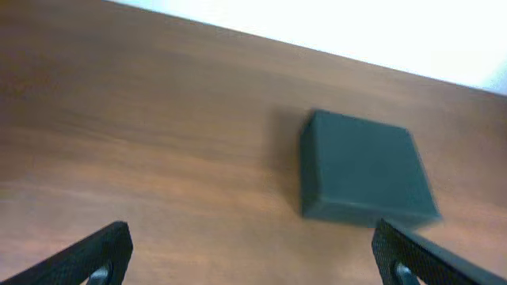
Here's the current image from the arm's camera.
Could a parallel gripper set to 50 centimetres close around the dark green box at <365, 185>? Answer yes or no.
Yes
